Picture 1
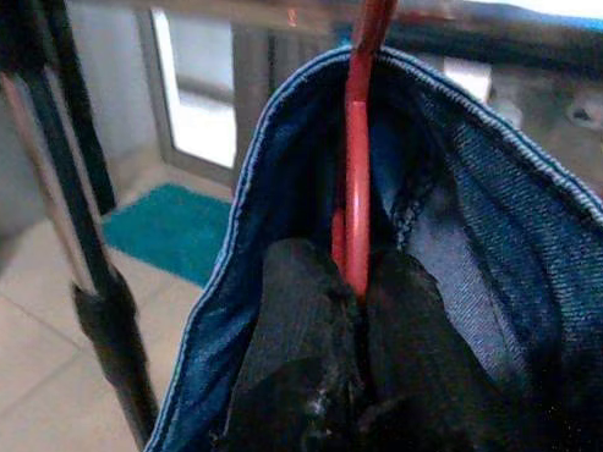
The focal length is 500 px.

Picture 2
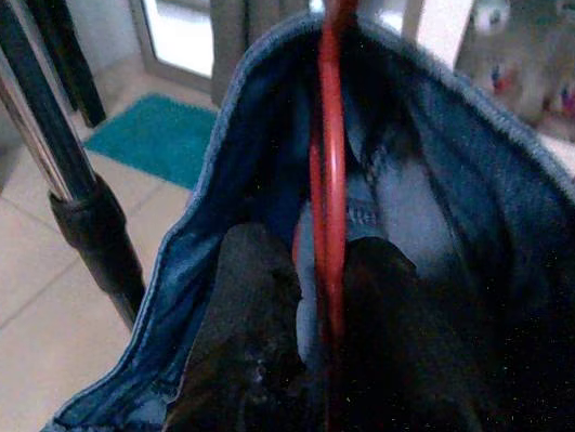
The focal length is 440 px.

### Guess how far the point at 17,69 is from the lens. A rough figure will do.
Along the camera's viewing axis, the point at 17,69 is 17 centimeters out.

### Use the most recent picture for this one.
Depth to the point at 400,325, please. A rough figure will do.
The distance between the lens and the point at 400,325 is 6 centimeters.

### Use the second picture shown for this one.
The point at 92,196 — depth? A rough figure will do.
The distance from the camera to the point at 92,196 is 22 centimeters.

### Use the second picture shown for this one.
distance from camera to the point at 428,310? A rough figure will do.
The point at 428,310 is at a depth of 7 centimeters.

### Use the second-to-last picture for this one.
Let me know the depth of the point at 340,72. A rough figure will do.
The distance between the lens and the point at 340,72 is 10 centimeters.

